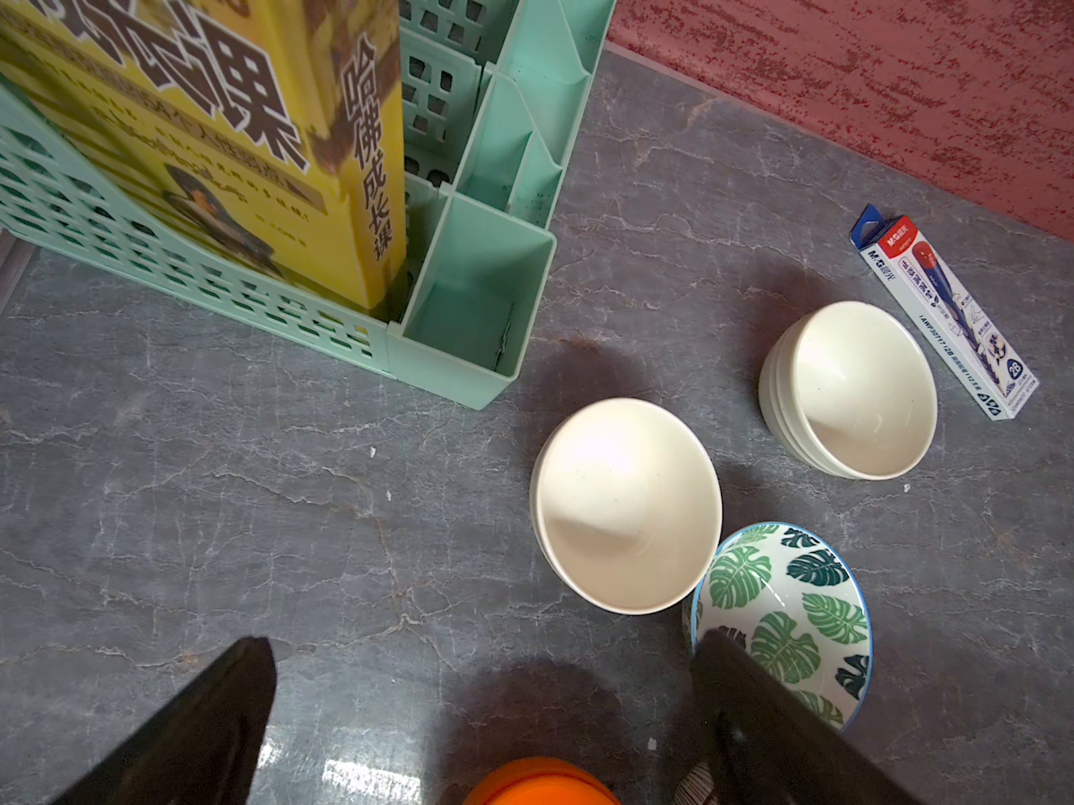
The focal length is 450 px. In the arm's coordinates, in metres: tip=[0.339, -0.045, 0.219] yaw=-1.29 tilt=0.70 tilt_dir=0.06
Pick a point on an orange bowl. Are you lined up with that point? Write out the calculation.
Orange bowl: at (536, 775)
Going straight down, the gripper lands at: (423, 551)
Gap right in the picture: about 0.057 m
Gap up in the picture: about -0.100 m
Picture right, in the arm's axes = (cos(yaw), sin(yaw)) = (cos(-1.29), sin(-1.29)) = (0.277, -0.961)
Picture up, in the arm's axes = (-sin(yaw), cos(yaw)) = (0.961, 0.277)
Move = gap right * picture right + gap up * picture up = 0.057 * (0.277, -0.961) + (-0.100) * (0.961, 0.277) = (-0.080, -0.082) m
Target = tip + move = (0.339, -0.045) + (-0.080, -0.082) = (0.259, -0.127) m
Length of the move = sqrt((-0.080)^2 + (-0.082)^2) = 0.115 m
Lined up (within 0.02 m)? 0.115 >= 0.02, so no
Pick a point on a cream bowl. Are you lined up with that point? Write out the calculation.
Cream bowl: at (626, 501)
Going straight down, the gripper lands at: (423, 551)
Gap right in the picture: about 0.138 m
Gap up in the picture: about 0.030 m
Picture right, in the arm's axes = (cos(yaw), sin(yaw)) = (cos(-1.29), sin(-1.29)) = (0.277, -0.961)
Picture up, in the arm's axes = (-sin(yaw), cos(yaw)) = (0.961, 0.277)
Move = gap right * picture right + gap up * picture up = 0.138 * (0.277, -0.961) + 0.030 * (0.961, 0.277) = (0.067, -0.124) m
Target = tip + move = (0.339, -0.045) + (0.067, -0.124) = (0.406, -0.169) m
Length of the move = sqrt(0.067^2 + (-0.124)^2) = 0.141 m
Lined up (within 0.02 m)? 0.141 >= 0.02, so no
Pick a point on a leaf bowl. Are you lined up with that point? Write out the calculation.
Leaf bowl: at (778, 594)
Going straight down, the gripper lands at: (423, 551)
Gap right in the picture: about 0.248 m
Gap up in the picture: about -0.030 m
Picture right, in the arm's axes = (cos(yaw), sin(yaw)) = (cos(-1.29), sin(-1.29)) = (0.277, -0.961)
Picture up, in the arm's axes = (-sin(yaw), cos(yaw)) = (0.961, 0.277)
Move = gap right * picture right + gap up * picture up = 0.248 * (0.277, -0.961) + (-0.030) * (0.961, 0.277) = (0.040, -0.247) m
Target = tip + move = (0.339, -0.045) + (0.040, -0.247) = (0.379, -0.292) m
Length of the move = sqrt(0.040^2 + (-0.247)^2) = 0.250 m
Lined up (within 0.02 m)? 0.250 >= 0.02, so no
